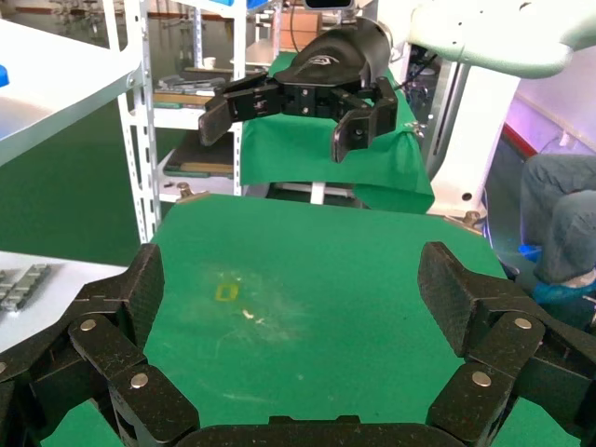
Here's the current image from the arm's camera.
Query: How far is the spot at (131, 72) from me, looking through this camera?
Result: 0.56 m
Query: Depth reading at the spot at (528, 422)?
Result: 0.47 m
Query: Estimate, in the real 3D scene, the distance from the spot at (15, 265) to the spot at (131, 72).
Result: 0.45 m
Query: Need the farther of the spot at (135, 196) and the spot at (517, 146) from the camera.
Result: the spot at (517, 146)
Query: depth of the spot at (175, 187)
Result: 1.76 m
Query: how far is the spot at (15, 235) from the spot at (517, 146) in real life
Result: 3.71 m
